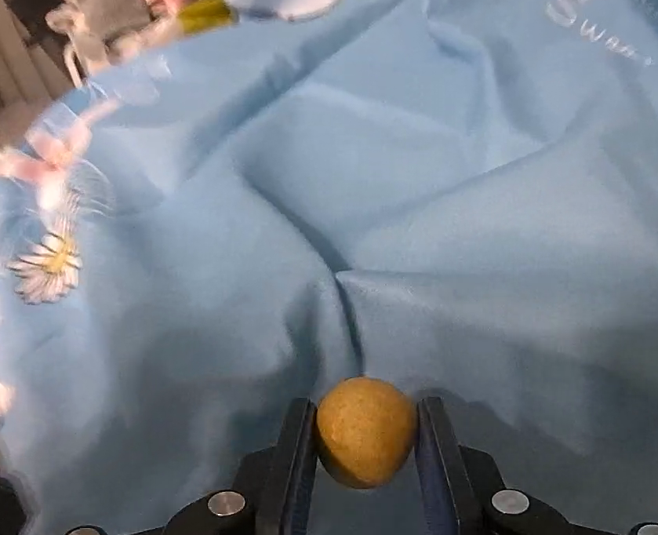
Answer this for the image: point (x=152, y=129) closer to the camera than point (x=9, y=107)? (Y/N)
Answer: Y
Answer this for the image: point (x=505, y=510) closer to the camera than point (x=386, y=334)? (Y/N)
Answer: Y
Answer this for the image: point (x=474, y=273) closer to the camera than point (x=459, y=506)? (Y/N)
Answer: N
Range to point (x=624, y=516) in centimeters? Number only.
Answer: 10.5
